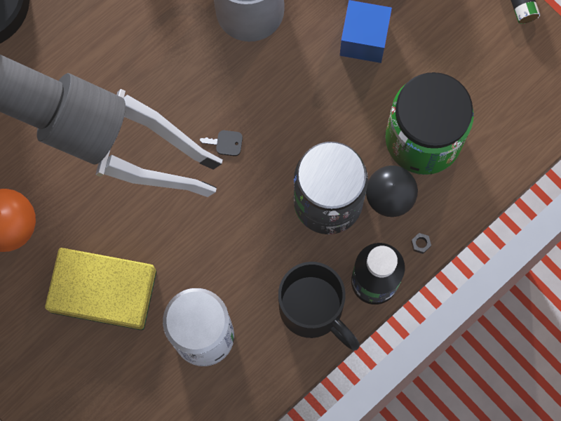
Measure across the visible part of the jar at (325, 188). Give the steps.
Real span: about 7.6 cm
Opposite edges: (294, 188), (366, 188)
Apparent span = 366 - 294 = 72 px
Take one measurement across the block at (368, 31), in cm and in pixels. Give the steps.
Real span: about 4.8 cm
Opposite edges: (343, 27), (385, 35)
Apparent span = sqrt((385 - 343)^2 + (35 - 27)^2) = 43 px
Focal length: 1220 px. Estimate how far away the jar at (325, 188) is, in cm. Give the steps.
Distance = focal length * real span / apparent span = 1220 * 7.6 / 72 = 128.8 cm
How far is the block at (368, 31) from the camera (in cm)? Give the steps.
Distance = focal length * real span / apparent span = 1220 * 4.8 / 43 = 136.2 cm
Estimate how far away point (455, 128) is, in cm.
126.7
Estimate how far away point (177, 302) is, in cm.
121.7
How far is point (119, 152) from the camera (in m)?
1.381
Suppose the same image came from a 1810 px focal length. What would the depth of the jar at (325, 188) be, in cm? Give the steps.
Distance = focal length * real span / apparent span = 1810 * 7.6 / 72 = 191.1 cm
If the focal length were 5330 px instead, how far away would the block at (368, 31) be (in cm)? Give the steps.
Distance = focal length * real span / apparent span = 5330 * 4.8 / 43 = 595.0 cm
